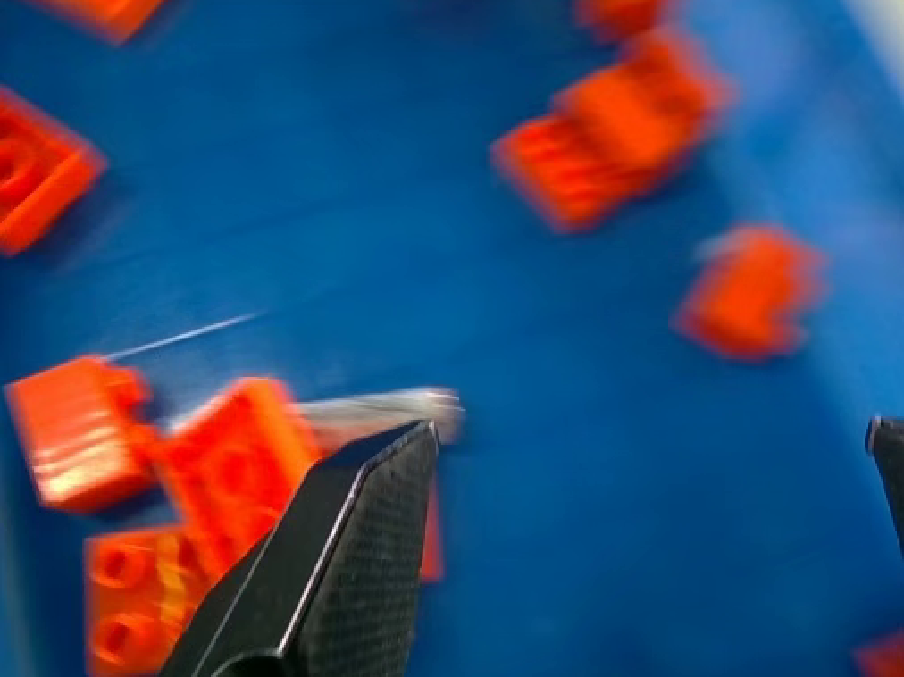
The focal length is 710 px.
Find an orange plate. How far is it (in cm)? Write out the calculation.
Position in the image: (234, 467)
Edges: (185, 517), (294, 413)
Span in pixels = √((294 − 185)² + (517 − 413)²) = 151 px
True span ≈ 3.0 cm
Distance from the camera = focal length × true span / span in pixels = 710 × 3.0 / 151 = 14.1 cm
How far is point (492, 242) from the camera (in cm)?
18.8
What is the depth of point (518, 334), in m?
0.181
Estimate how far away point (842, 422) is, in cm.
18.1
